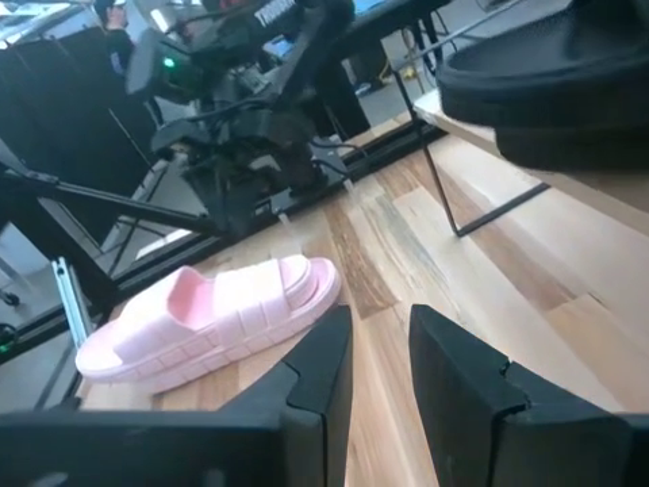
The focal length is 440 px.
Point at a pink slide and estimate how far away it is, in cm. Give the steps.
Location: (198, 322)
Opposite edges: (78, 370), (331, 262)
Span in pixels = sqrt((331 - 78)^2 + (370 - 262)^2) = 275 px
Actual span ≈ 26.5 cm
Distance = focal length * actual span / span in pixels = 440 * 26.5 / 275 = 42.4 cm
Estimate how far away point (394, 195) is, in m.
0.572
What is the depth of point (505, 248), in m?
0.403
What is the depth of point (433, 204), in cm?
51.3
